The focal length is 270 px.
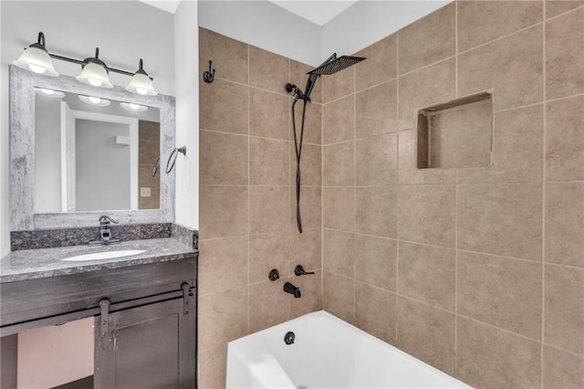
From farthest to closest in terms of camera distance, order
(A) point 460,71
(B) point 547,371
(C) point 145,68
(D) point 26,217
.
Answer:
(C) point 145,68 > (D) point 26,217 > (A) point 460,71 > (B) point 547,371

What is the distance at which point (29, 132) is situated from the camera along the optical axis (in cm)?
158

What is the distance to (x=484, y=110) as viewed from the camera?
4.27ft

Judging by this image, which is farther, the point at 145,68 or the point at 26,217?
the point at 145,68

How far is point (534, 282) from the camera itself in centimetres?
111

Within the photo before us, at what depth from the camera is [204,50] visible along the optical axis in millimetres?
1602

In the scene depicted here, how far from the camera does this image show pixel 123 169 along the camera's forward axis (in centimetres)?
189

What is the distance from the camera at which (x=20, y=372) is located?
1266mm

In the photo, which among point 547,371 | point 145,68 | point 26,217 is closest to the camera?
point 547,371

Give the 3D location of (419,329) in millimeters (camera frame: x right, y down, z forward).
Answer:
(700, 740, 1501)

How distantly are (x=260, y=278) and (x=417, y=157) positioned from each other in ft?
4.03

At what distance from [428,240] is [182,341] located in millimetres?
1479

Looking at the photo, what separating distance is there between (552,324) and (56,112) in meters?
2.74

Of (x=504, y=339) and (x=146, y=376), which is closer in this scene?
(x=504, y=339)

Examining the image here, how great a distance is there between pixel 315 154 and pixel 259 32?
0.91 m

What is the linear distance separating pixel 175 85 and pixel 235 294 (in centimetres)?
155

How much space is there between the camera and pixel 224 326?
1.69m

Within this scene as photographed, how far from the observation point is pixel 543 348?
1089 millimetres

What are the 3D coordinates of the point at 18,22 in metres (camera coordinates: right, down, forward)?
(-1.54, -0.97, 1.54)

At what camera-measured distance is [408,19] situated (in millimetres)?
1543

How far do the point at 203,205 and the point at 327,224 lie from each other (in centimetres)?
94

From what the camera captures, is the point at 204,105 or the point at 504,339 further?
the point at 204,105

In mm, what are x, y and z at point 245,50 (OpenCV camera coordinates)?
(-301, -922, 1750)
